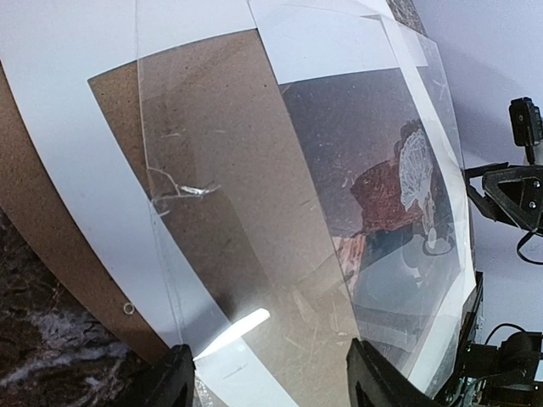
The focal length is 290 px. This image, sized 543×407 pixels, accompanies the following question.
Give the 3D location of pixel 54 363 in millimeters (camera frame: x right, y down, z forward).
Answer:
(-71, 53, 70)

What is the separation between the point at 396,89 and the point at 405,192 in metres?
0.09

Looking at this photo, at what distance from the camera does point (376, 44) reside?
8.35 inches

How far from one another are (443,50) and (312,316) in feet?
1.76

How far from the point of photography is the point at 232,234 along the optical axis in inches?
4.55

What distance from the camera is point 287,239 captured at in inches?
5.26

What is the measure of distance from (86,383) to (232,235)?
0.268ft

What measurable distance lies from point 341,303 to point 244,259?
7.4cm

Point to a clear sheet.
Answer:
(280, 213)

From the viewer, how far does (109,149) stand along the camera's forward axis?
0.285 feet

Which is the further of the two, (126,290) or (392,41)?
(392,41)

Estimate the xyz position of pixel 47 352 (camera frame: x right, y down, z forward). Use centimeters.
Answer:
(-7.2, 4.9, 6.9)

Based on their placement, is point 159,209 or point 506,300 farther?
point 506,300

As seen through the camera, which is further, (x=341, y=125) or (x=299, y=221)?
(x=341, y=125)

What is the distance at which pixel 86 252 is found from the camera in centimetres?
8.2

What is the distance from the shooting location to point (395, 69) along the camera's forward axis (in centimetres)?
23.2

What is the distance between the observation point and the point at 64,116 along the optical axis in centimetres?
7.7

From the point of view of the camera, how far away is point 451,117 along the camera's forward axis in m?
0.35
